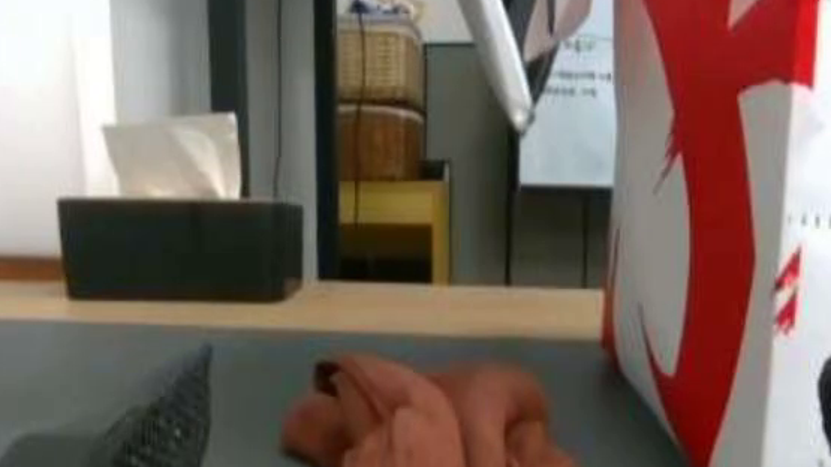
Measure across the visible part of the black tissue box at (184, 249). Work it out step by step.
True size ≈ 25.0 cm
Edges: (62, 247), (302, 252)
Apparent size = √((302 - 62)² + (252 - 247)²) = 240 px
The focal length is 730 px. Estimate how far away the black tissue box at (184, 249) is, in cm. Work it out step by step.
Depth = focal length × true size / apparent size = 730 × 25.0 / 240 = 76.0 cm
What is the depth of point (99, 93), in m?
0.906
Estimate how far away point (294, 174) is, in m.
1.255
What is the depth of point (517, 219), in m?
2.688
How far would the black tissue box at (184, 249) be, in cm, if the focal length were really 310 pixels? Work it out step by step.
Depth = focal length × true size / apparent size = 310 × 25.0 / 240 = 32.3 cm
